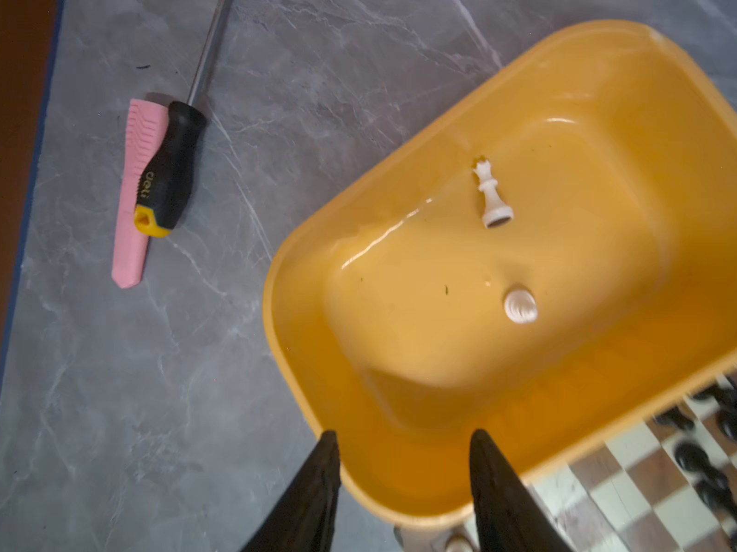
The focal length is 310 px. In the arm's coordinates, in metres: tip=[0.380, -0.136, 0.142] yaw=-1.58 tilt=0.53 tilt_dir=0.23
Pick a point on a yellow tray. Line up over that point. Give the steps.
Yellow tray: pixel (721, 158)
Where the gripper would land: (427, 357)
Error right in the picture: about 0.143 m
Error up in the picture: about 0.102 m
Picture right, in the arm's axes = (cos(yaw), sin(yaw)) = (cos(-1.58), sin(-1.58)) = (-0.009, -1.000)
Picture up, in the arm's axes = (-sin(yaw), cos(yaw)) = (1.000, -0.009)
Move = error right * picture right + error up * picture up = 0.143 * (-0.009, -1.000) + 0.102 * (1.000, -0.009) = (0.101, -0.144) m
New position = tip + move = (0.380, -0.136) + (0.101, -0.144) = (0.481, -0.280) m
Length of the move = sqrt(0.101^2 + (-0.144)^2) = 0.176 m
Lined up already (within 0.02 m)? 0.176 >= 0.02, so no
